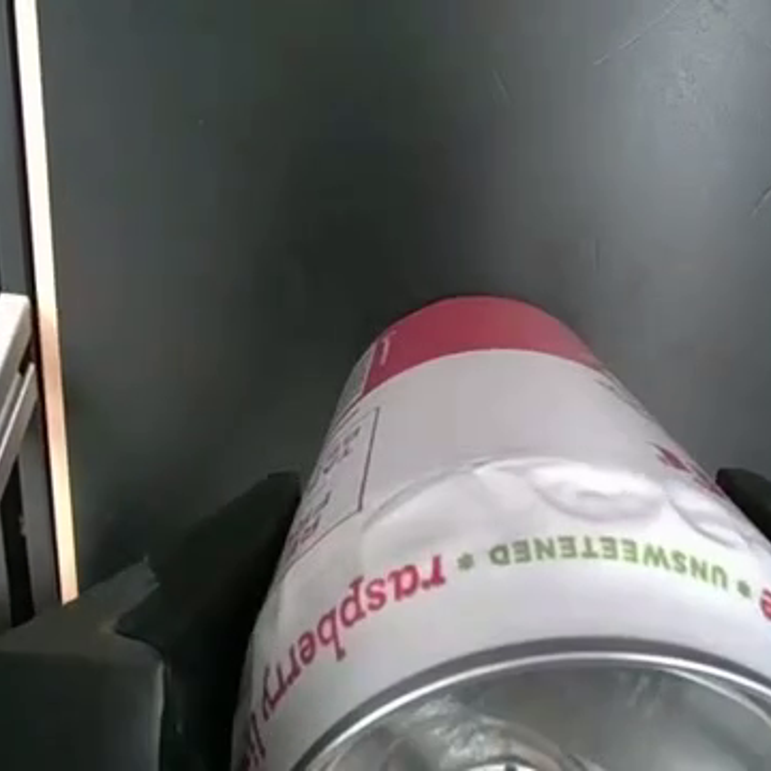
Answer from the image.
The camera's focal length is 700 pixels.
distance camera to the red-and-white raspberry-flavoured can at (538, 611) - 5.5 cm
